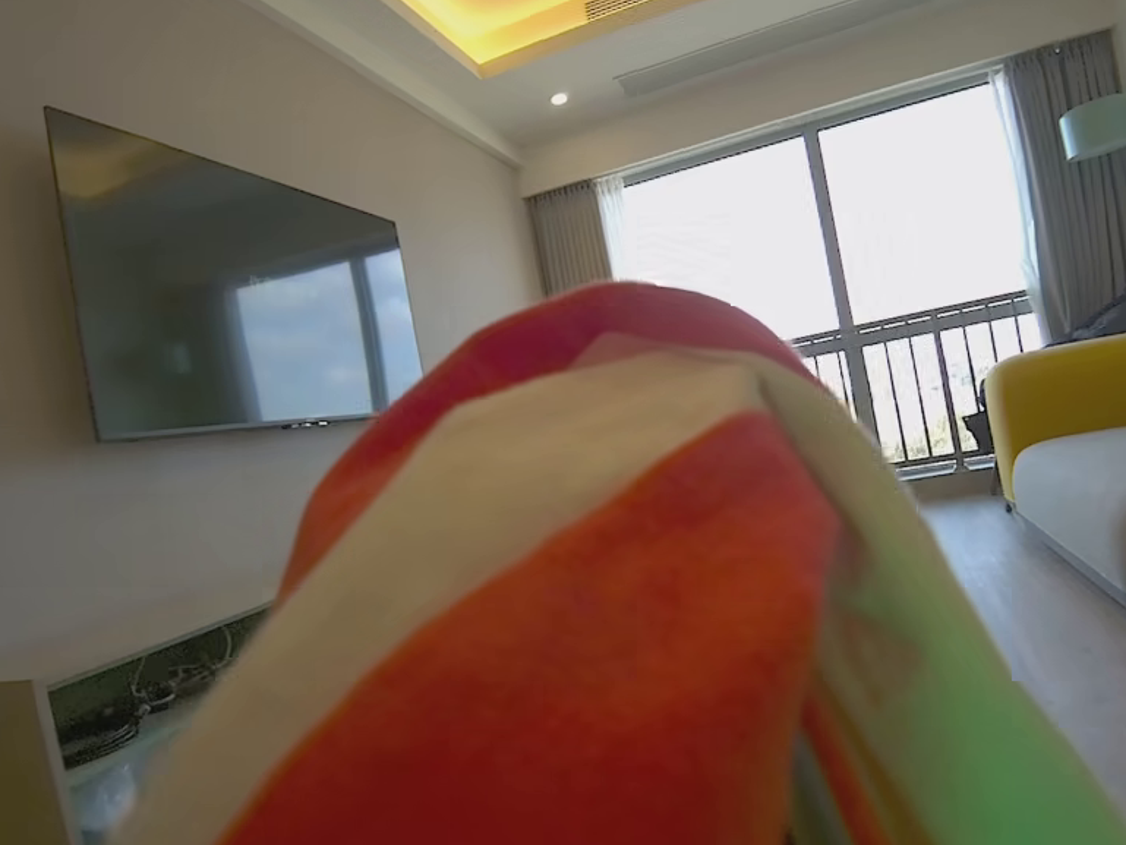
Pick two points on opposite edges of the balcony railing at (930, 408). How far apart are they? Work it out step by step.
True size ≈ 70.9 cm
Edges: (911, 315), (943, 468)
Size in pixels = √((943 − 911)² + (468 − 315)²) = 156 px
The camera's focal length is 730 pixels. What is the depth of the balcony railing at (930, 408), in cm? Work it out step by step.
Depth = focal length × true size ÷ size in pixels = 730 × 70.9 ÷ 156 = 331.8 cm
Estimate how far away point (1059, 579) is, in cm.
200.3
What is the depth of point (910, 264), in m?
3.301
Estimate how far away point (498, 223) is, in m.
3.452
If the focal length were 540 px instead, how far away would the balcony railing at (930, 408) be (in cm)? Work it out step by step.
Depth = focal length × true size ÷ size in pixels = 540 × 70.9 ÷ 156 = 245.4 cm
